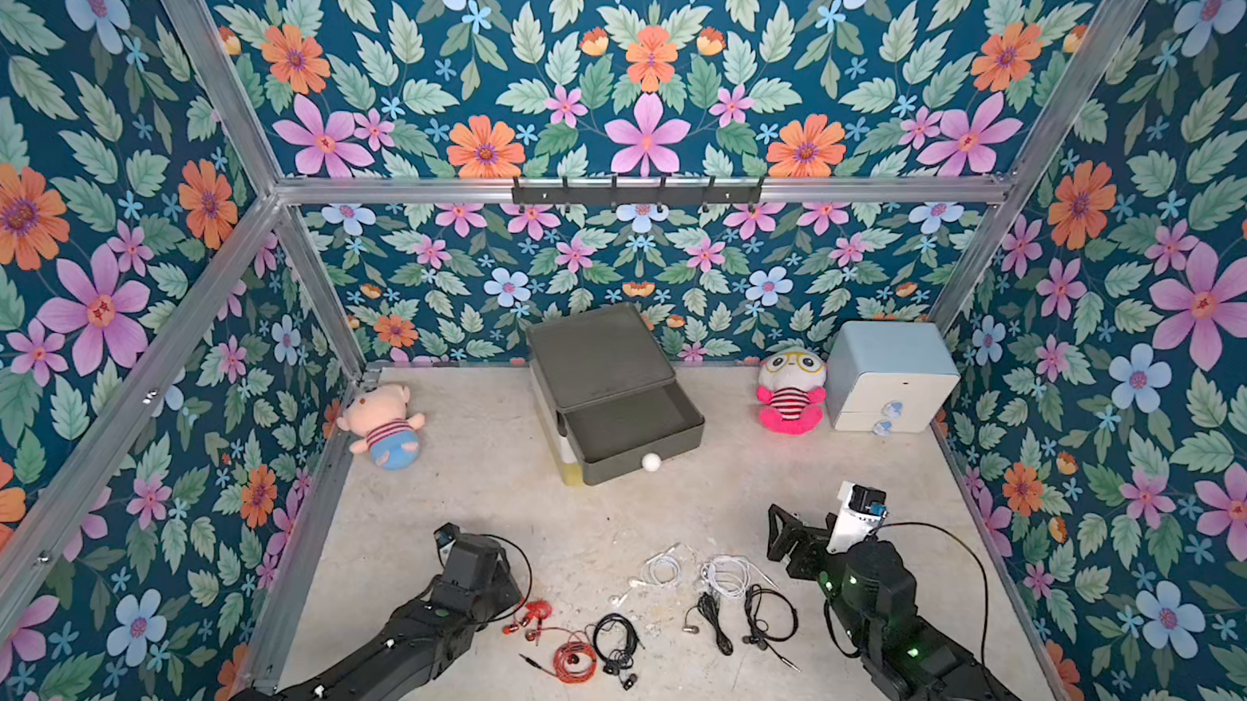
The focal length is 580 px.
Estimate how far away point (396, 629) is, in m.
0.601
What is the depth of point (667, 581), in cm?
91.9
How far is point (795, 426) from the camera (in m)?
1.076
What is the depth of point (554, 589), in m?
0.922
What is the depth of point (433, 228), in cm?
101.5
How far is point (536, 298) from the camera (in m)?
1.142
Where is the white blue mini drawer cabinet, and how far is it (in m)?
(881, 378), 1.008 m
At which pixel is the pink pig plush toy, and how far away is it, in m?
(377, 413), 1.057 m
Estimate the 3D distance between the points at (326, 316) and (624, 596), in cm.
77.5
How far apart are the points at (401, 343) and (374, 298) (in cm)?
12.2
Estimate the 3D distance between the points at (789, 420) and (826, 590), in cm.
43.5
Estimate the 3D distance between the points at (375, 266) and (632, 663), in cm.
81.8
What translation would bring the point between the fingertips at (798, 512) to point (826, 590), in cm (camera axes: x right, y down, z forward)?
-0.6, 7.5, -12.1
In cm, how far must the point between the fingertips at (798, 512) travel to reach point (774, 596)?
16.7
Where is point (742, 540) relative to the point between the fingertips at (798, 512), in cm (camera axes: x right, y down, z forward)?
-4.5, 7.1, 15.2
